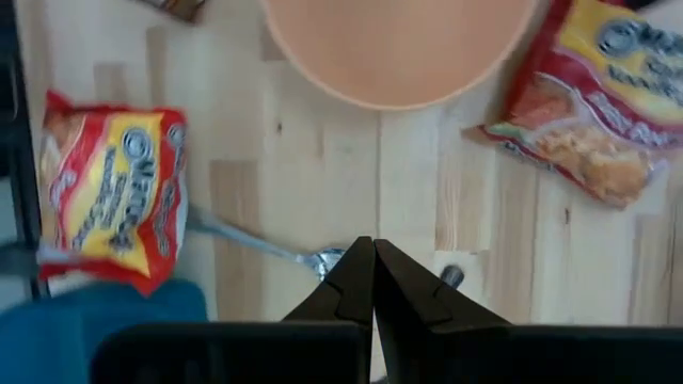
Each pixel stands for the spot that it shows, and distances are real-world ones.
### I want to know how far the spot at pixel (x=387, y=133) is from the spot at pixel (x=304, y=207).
0.086 meters.

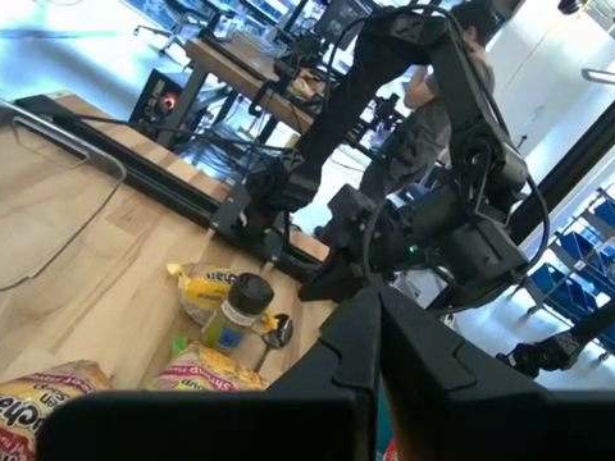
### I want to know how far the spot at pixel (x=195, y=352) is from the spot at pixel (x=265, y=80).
1.644 meters.

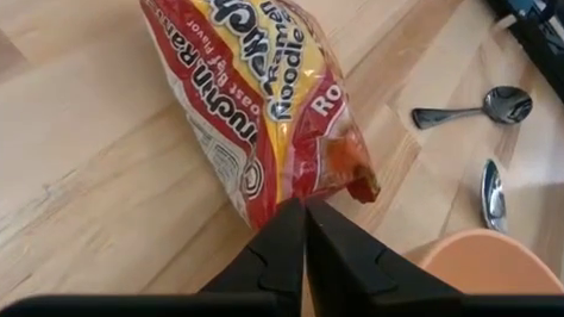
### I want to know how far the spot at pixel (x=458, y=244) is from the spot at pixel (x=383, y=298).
0.117 meters.

